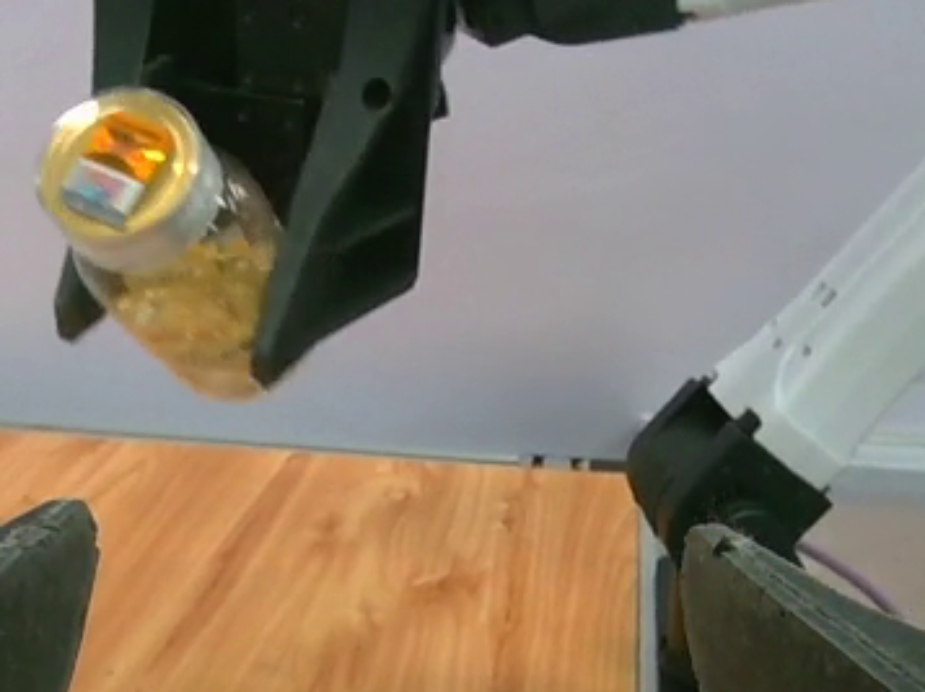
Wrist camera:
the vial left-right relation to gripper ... Left
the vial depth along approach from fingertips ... 3.7 inches
